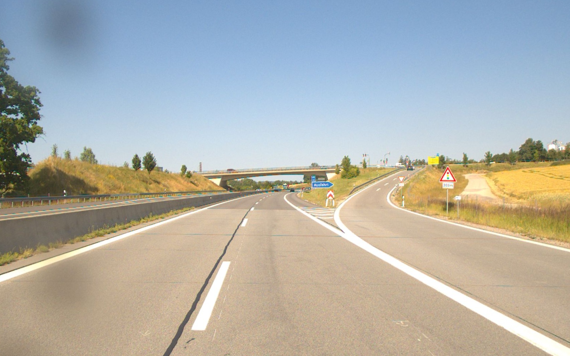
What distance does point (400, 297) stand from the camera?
8.30 m

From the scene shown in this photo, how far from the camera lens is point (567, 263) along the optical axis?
12.5 m

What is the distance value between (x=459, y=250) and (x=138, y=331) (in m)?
10.6

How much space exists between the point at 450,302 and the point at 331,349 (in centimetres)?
307

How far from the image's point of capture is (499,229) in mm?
23697

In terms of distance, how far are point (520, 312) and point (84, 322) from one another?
537 cm

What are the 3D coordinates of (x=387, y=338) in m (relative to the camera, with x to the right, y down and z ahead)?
(1.07, 1.59, 6.00)

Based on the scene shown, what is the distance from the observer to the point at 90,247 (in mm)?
14543

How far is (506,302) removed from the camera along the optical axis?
8.01 metres

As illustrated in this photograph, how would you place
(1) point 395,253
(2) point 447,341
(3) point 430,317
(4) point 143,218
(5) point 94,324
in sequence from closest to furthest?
1. (2) point 447,341
2. (5) point 94,324
3. (3) point 430,317
4. (1) point 395,253
5. (4) point 143,218

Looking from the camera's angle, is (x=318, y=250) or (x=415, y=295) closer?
(x=415, y=295)

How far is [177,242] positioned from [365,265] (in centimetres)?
640

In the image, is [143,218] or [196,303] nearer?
[196,303]

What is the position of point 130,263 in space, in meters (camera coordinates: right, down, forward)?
(-3.12, 1.64, 11.58)

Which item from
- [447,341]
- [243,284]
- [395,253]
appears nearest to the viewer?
[447,341]

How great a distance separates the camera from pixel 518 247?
15.9 m

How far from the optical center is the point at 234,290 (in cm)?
867

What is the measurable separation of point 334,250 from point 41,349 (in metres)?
9.84

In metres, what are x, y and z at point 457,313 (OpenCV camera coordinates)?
(2.17, 1.62, 7.27)

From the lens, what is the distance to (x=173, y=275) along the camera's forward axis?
1006cm

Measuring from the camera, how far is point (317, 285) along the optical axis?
9374 millimetres

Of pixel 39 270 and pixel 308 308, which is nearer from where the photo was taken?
pixel 308 308

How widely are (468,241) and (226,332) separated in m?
13.0
